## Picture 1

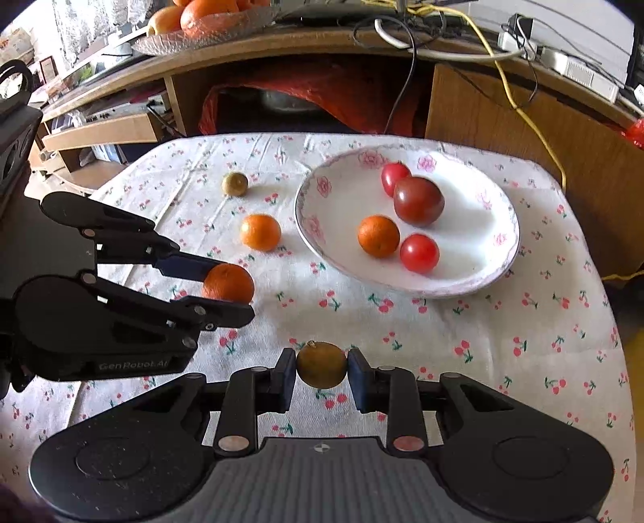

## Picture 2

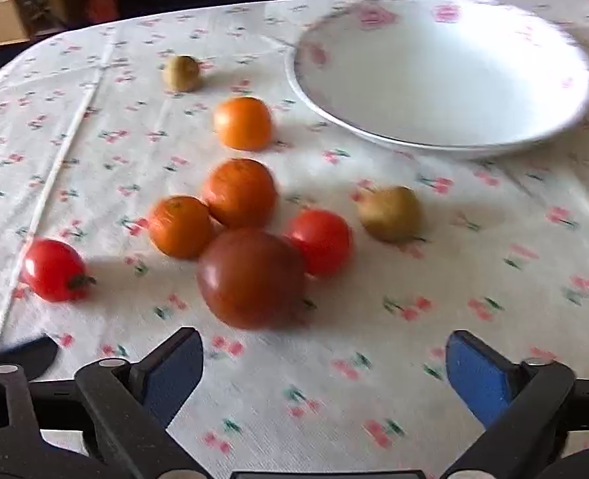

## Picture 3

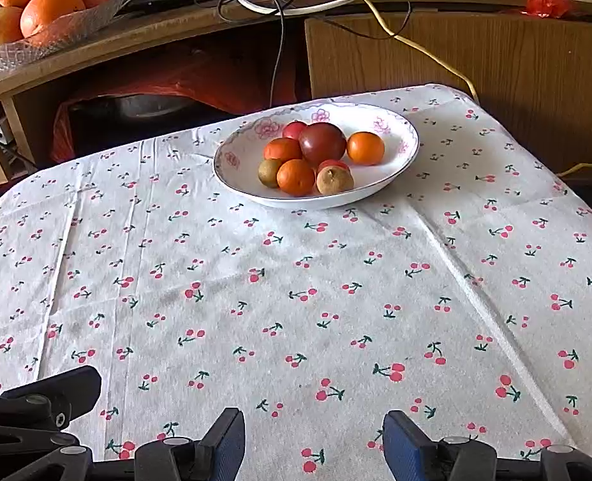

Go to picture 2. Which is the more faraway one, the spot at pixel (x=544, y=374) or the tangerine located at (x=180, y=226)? The tangerine located at (x=180, y=226)
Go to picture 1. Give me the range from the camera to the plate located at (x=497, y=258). 18.2 cm
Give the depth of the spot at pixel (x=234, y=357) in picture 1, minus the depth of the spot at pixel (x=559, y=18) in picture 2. -13.6 cm
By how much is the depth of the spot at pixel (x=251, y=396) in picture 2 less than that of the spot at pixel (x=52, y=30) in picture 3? 26.9 cm
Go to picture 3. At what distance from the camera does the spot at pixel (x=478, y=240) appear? 31.6 cm
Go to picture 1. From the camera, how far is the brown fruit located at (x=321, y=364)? 12.6 cm
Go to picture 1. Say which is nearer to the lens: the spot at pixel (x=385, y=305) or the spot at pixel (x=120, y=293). The spot at pixel (x=120, y=293)
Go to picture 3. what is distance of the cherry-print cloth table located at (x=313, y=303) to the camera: 29.4 cm
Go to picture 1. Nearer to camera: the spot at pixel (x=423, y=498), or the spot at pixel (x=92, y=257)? The spot at pixel (x=423, y=498)
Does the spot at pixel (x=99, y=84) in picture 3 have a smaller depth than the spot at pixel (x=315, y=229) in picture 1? Nope
